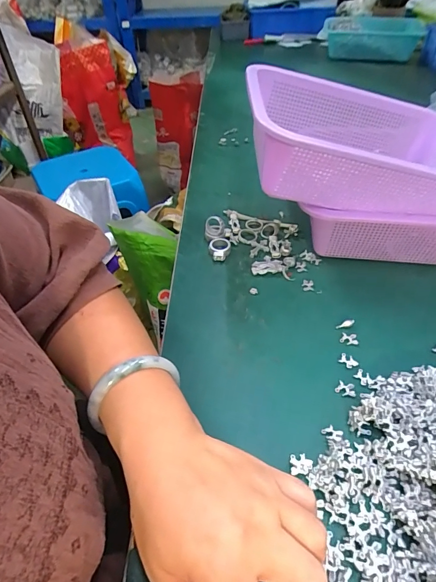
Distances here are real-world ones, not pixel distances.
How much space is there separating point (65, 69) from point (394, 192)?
5.728ft

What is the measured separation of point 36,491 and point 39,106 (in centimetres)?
166.8

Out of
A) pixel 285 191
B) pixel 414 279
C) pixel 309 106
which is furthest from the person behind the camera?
pixel 309 106

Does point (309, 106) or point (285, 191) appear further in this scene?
point (309, 106)

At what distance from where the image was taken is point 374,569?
21.4 cm

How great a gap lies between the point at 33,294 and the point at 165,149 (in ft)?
4.875

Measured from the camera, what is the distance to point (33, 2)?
2127 millimetres

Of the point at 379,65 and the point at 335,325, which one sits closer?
the point at 335,325

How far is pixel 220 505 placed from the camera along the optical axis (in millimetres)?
190

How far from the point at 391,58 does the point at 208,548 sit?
1.278m

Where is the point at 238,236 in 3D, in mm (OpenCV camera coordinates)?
(26, -69, 453)

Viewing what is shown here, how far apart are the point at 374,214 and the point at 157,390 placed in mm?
266

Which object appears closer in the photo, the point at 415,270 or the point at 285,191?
the point at 285,191

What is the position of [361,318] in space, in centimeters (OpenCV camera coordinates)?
(14.6, 2.8, 36.3)

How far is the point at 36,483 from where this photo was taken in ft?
0.544

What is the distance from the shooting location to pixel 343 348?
0.338 meters

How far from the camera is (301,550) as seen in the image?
0.607ft

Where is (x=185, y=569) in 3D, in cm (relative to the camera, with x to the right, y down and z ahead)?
(-1.6, 13.9, 17.8)

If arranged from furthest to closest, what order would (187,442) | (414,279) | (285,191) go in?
(414,279) > (285,191) > (187,442)

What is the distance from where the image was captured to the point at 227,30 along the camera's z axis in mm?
1190

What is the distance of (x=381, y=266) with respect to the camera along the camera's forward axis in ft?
1.385

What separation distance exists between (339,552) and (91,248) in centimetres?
27.1

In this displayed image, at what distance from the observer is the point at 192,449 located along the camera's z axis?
0.701 feet
